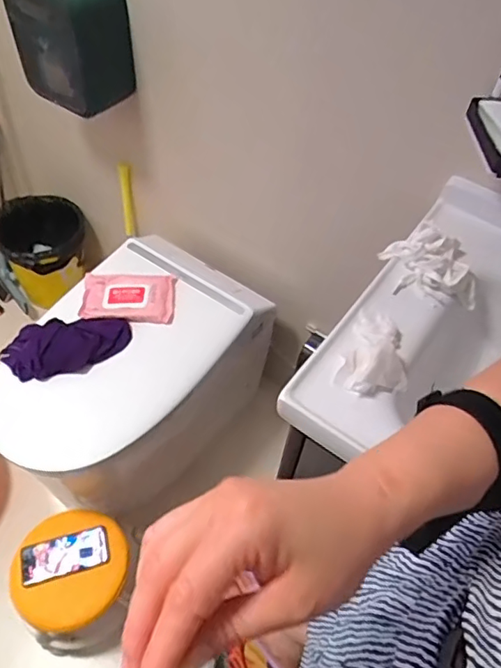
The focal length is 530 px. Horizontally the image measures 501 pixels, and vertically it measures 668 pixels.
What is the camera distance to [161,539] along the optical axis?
254mm

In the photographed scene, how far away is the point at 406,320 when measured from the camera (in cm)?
70.4

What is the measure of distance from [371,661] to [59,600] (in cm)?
87.7

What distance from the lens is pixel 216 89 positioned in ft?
3.630

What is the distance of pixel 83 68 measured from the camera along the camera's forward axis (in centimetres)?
107.4

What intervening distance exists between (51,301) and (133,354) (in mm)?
862

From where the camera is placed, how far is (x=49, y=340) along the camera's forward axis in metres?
1.105

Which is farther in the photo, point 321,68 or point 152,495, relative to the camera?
point 152,495

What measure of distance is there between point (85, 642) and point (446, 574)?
1.012 m

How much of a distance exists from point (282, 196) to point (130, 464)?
30.41 inches

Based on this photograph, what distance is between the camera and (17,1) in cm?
102.6

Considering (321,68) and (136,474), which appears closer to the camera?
(321,68)

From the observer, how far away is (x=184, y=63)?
1.079 metres

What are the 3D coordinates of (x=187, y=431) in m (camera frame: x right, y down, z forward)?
(-0.167, 0.259, 1.423)

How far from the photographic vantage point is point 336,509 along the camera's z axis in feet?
0.868

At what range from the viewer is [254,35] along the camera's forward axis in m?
0.901

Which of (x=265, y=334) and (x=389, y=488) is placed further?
(x=265, y=334)

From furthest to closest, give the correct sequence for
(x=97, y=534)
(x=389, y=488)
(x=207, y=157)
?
(x=207, y=157) > (x=97, y=534) > (x=389, y=488)

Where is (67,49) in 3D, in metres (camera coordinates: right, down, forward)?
(-0.364, -0.566, 1.045)

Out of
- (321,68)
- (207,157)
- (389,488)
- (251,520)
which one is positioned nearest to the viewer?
(251,520)

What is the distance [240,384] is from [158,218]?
53.3 centimetres

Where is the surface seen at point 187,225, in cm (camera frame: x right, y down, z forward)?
(-18.0, -31.3, 151.6)

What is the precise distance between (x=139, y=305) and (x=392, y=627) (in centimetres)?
87.8
